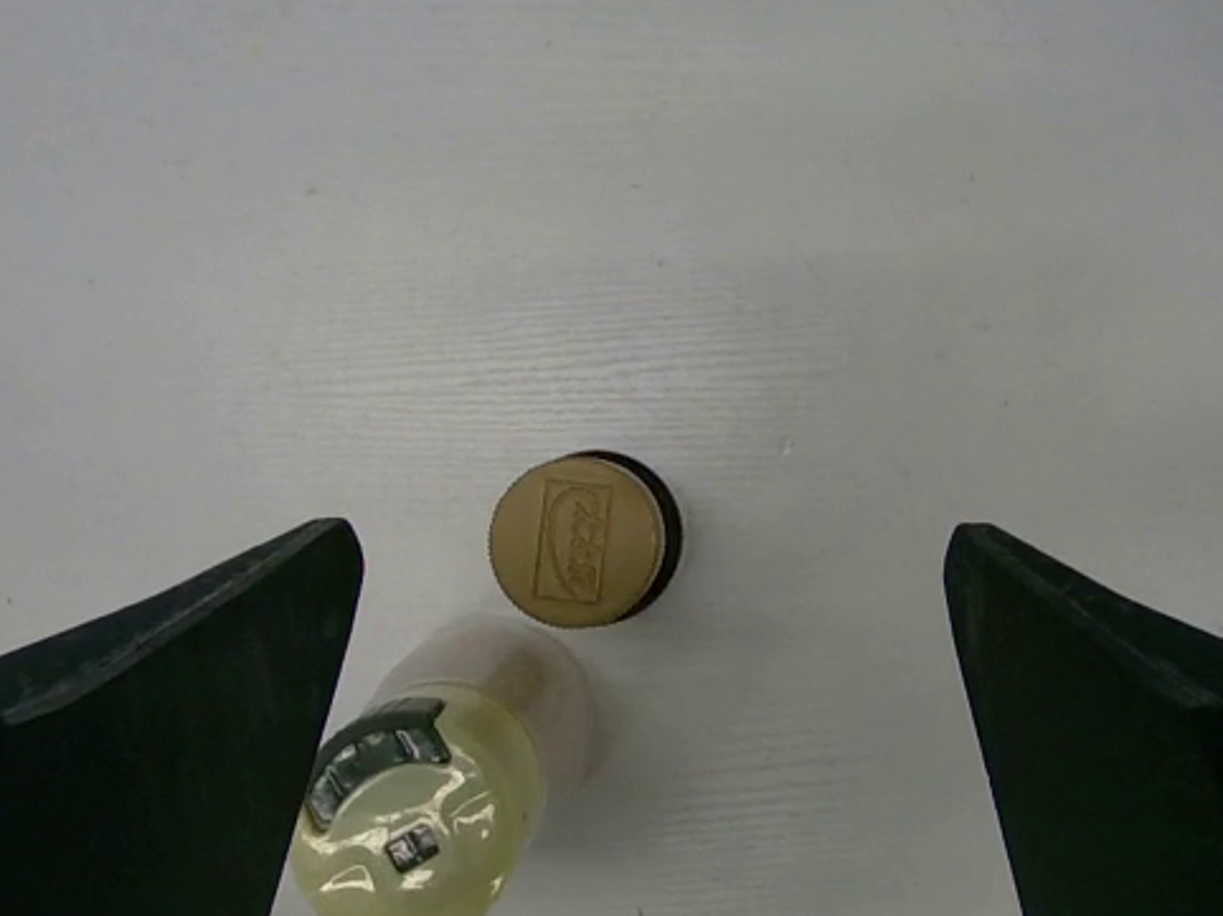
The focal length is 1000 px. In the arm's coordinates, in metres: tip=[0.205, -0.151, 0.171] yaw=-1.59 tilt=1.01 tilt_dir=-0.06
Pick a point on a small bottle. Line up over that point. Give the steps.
Small bottle: pixel (430, 792)
Spot straight below the gripper: (650, 541)
Gap right in the picture ≈ -0.042 m
Gap up in the picture ≈ -0.050 m
Picture right, in the arm's axes = (cos(yaw), sin(yaw)) = (cos(-1.59), sin(-1.59)) = (-0.019, -1.000)
Picture up, in the arm's axes = (-sin(yaw), cos(yaw)) = (1.000, -0.019)
Move = gap right × picture right + gap up × picture up = -0.042 × (-0.019, -1.000) + (-0.050) × (1.000, -0.019) = (-0.049, 0.043) m
Target = tip + move = (0.205, -0.151) + (-0.049, 0.043) = (0.156, -0.108) m
Distance to move = √((-0.049)² + 0.043²) = 0.065 m
Lined up already (within 0.02 m)? 0.065 ≥ 0.02, so no
